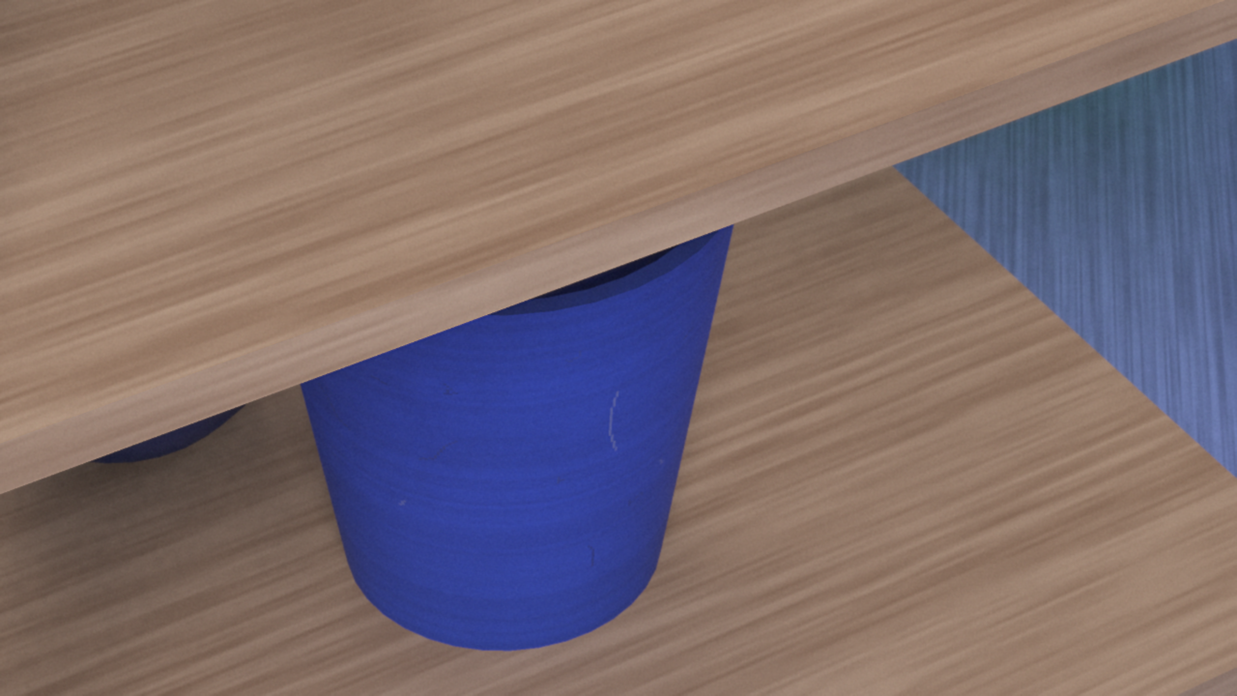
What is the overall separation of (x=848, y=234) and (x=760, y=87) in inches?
7.54

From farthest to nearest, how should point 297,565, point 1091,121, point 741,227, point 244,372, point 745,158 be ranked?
1. point 1091,121
2. point 741,227
3. point 297,565
4. point 745,158
5. point 244,372

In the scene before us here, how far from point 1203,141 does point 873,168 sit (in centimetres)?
24.0

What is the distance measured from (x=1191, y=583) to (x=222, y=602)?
0.152 metres

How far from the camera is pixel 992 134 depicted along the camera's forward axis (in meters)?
0.609

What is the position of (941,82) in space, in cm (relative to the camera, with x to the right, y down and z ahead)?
(3.9, -3.2, 38.6)

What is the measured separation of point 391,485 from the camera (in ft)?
1.545

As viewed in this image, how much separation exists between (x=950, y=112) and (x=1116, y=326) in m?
0.189

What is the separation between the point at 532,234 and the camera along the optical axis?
1.189 feet

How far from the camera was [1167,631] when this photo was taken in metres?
0.499

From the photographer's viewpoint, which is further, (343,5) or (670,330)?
(670,330)

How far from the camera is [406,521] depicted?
1.560 feet

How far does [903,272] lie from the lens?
0.566 metres

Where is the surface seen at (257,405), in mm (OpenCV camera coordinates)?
(-60, 10, 537)

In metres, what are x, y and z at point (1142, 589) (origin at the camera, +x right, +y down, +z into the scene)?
(0.082, 0.038, 0.506)

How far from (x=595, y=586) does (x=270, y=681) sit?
0.169 ft

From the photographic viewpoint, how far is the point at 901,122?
381 millimetres

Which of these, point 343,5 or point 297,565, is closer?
point 343,5

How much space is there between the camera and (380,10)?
0.396m

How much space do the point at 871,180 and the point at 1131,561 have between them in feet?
0.346

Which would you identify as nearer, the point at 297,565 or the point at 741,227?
the point at 297,565

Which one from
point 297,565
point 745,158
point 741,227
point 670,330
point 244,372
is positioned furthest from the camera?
point 741,227

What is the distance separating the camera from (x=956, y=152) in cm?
60.5
